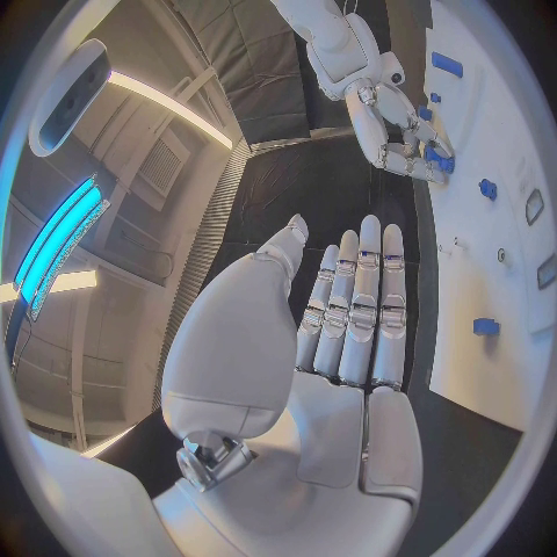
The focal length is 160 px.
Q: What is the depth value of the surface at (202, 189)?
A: 154.9 cm
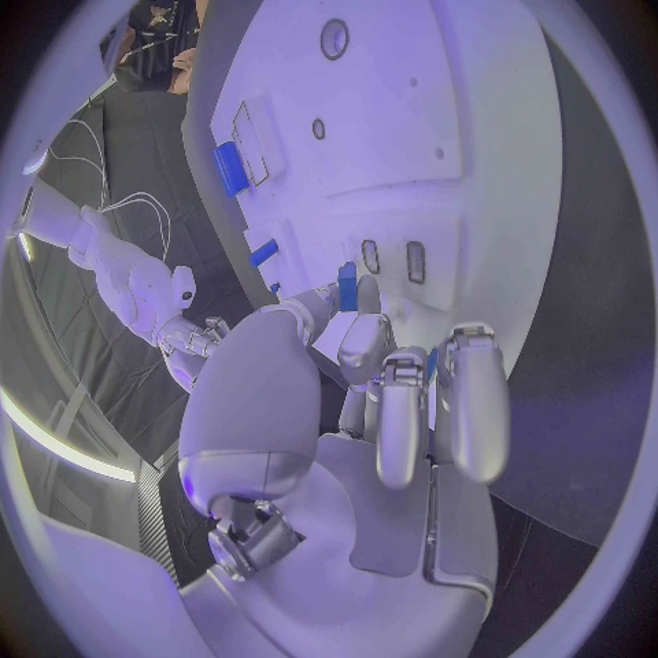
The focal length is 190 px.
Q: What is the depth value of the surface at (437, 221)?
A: 8.6 cm
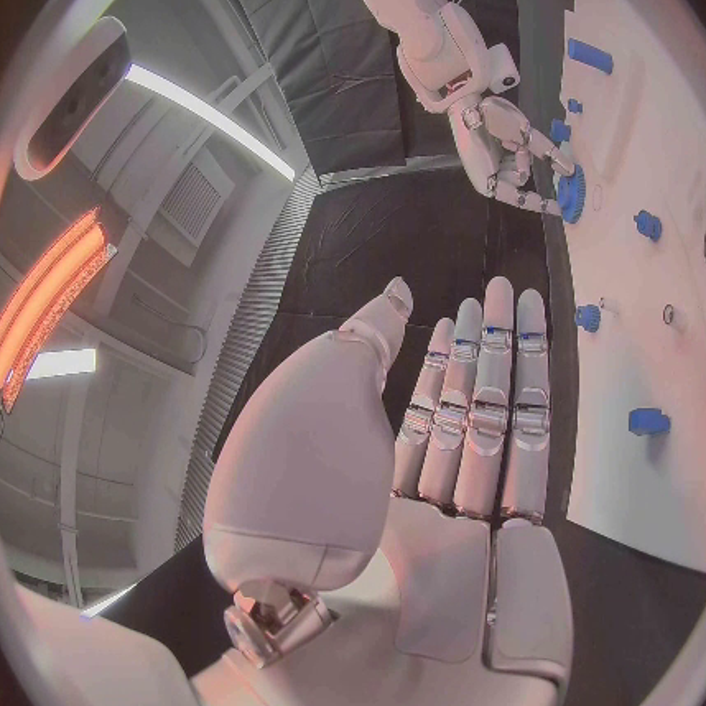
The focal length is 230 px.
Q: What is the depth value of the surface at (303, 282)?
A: 114.8 cm
